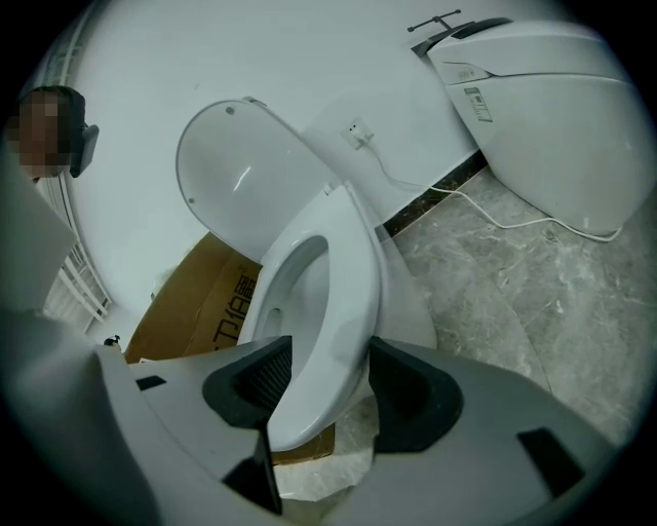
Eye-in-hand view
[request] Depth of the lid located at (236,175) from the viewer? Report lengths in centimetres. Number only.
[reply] 31.1
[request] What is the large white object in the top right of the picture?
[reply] It looks like another white toilet with its lid closed.
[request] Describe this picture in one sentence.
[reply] A gripper with black-tipped jaws is in front of an open white toilet on a grey marble-look floor, with cardboard behind it, another white toilet-like fixture against the wall, and a person partly visible at the left.
